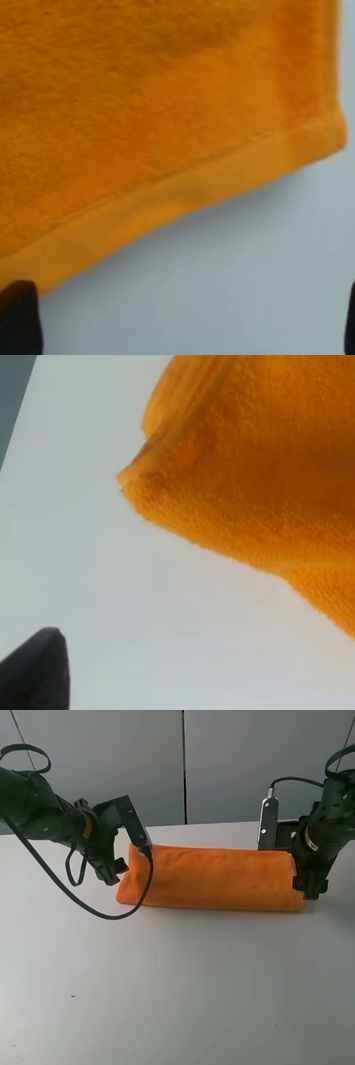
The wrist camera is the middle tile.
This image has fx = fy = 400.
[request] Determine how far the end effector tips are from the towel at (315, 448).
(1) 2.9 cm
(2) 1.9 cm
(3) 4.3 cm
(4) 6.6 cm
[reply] 4
